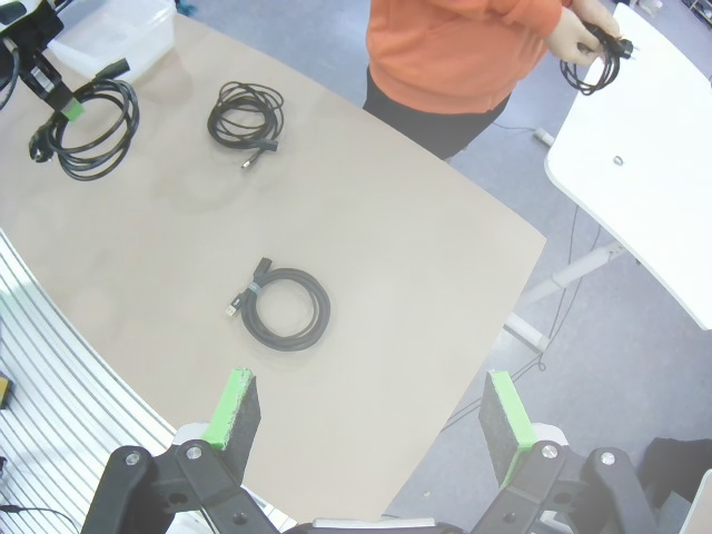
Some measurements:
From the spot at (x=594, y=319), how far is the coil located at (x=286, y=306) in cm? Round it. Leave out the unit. 158
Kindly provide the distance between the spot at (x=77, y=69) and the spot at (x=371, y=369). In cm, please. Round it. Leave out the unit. 84
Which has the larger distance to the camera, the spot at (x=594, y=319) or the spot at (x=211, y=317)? spot at (x=594, y=319)
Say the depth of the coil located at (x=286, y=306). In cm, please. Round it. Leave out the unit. 57
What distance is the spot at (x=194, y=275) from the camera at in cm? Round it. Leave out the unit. 56
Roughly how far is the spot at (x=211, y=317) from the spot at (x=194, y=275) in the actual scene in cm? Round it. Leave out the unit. 7
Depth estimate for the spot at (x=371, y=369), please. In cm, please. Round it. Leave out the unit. 55
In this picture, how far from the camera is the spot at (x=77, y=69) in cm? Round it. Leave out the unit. 62
